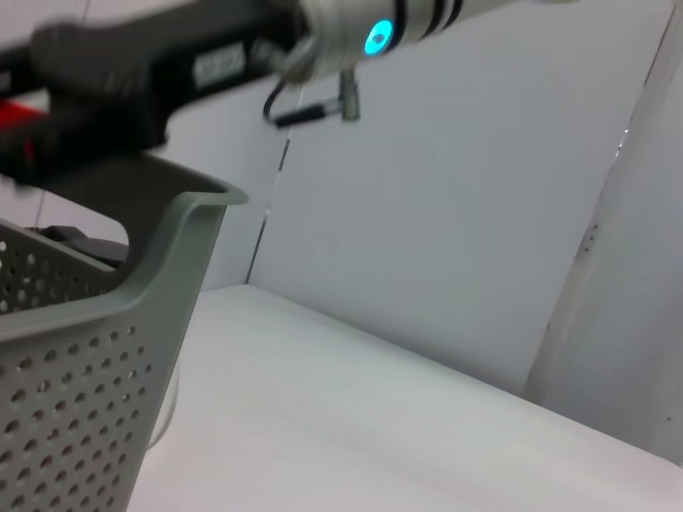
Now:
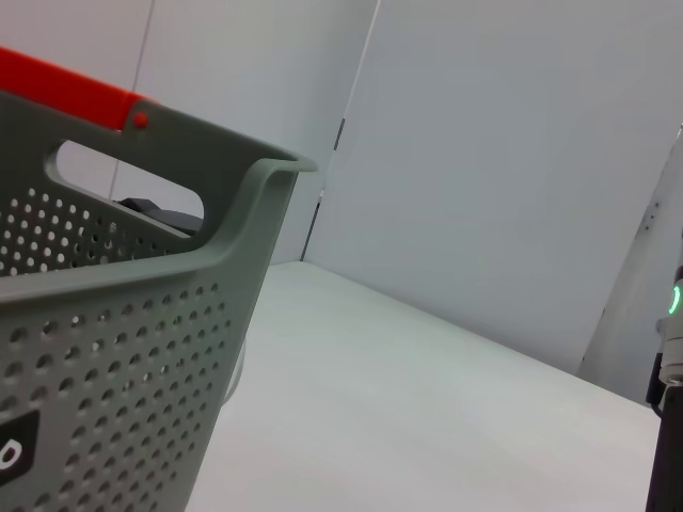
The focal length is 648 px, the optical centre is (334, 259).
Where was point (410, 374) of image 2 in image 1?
[355, 401]
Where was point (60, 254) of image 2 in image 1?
out of view
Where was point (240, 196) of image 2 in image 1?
[159, 234]
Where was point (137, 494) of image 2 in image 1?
out of view
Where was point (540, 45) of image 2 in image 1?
[481, 68]
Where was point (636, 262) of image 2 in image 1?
[576, 283]
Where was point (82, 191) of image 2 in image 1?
[0, 221]
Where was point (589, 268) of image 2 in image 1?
[531, 288]
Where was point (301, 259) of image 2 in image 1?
[246, 281]
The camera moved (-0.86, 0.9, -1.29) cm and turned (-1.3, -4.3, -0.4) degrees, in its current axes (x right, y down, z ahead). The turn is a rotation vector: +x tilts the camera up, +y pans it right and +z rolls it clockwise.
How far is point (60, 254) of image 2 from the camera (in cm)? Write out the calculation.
Same point in image 1: out of view, so can't triangulate
Depth ≈ 37.7 cm
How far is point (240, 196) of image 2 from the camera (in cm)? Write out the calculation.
Same point in image 1: (159, 234)
Lens distortion: small
Without the rotation = (159, 234) rotated by (1.3, 4.3, 0.4) degrees = (210, 219)
Parallax in x = 210 − 240 = -30 px
Pixels from centre = 210 − 334 = -124 px
Depth = (focal length × move right − pixels from centre × move ahead) / parallax = (648 × (-0.86) − (-124) × (-1.29)) / (-30) = (-557.28 − 159.96) / (-30) = -717.24 / (-30) = 23.9 cm
